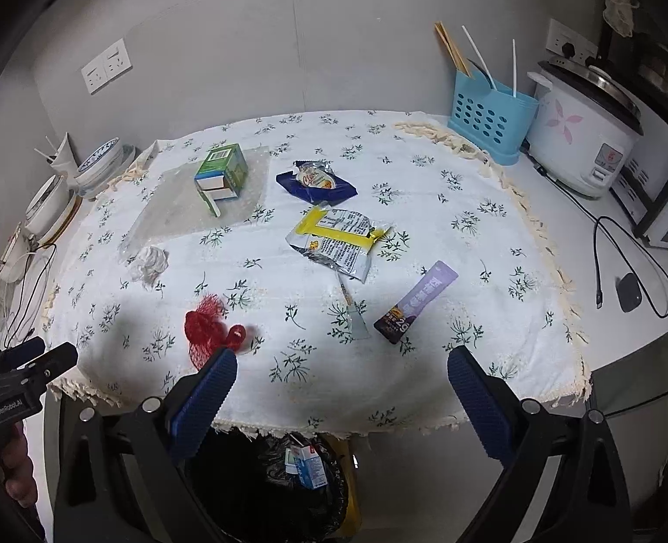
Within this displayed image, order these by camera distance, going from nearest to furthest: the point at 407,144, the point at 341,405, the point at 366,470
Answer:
the point at 341,405 → the point at 407,144 → the point at 366,470

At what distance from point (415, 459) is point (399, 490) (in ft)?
0.436

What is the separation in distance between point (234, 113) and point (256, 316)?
485 millimetres

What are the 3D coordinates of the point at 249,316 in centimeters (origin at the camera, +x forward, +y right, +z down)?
(25.6, -8.4, 4.5)

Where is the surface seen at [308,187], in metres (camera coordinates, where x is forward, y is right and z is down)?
(0.323, -0.032, -0.105)

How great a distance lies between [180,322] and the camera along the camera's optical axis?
0.256 meters

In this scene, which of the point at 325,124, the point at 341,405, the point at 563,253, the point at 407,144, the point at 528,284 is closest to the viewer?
the point at 341,405

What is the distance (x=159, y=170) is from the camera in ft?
1.465

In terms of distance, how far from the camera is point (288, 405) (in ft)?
0.673

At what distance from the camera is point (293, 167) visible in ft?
1.277

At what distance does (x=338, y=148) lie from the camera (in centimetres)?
41.1

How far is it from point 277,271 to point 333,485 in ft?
1.209

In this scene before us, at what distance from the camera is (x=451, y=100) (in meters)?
0.453

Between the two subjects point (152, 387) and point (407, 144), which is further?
point (407, 144)

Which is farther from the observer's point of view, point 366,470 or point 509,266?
point 366,470

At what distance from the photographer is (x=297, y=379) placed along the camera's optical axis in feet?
0.718

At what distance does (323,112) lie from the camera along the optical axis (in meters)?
0.492

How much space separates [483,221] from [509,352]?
17.3cm

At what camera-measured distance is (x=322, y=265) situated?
0.284 metres

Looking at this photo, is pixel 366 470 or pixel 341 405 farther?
pixel 366 470

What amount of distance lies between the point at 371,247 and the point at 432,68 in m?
0.425

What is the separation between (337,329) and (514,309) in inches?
7.45

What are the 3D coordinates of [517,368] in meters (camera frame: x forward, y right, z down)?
(0.200, 0.175, 0.093)
